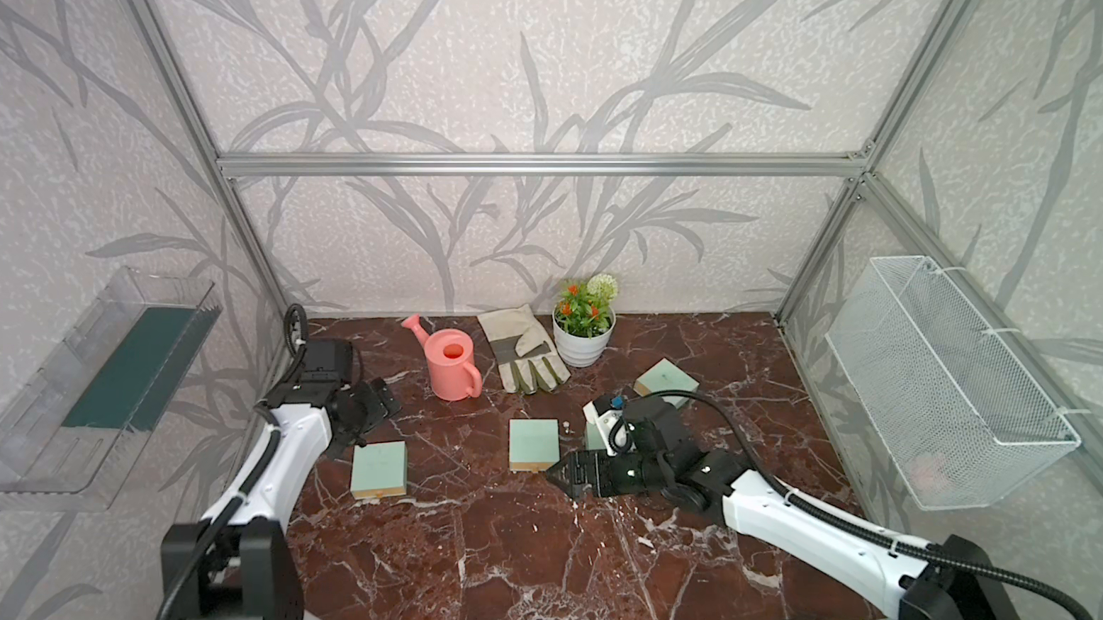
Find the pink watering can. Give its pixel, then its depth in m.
(454, 375), 1.026 m
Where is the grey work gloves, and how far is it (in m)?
(528, 359), 1.139 m
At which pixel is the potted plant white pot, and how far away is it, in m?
(583, 317), 1.023 m
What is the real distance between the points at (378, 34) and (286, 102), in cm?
20.5
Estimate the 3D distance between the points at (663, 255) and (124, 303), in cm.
99.2
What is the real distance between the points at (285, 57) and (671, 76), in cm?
62.9
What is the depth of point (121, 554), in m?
0.764
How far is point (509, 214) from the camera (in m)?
1.068
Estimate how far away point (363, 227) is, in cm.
108.7
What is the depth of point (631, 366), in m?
1.145
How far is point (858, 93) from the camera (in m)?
0.883
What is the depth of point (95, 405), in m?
0.692
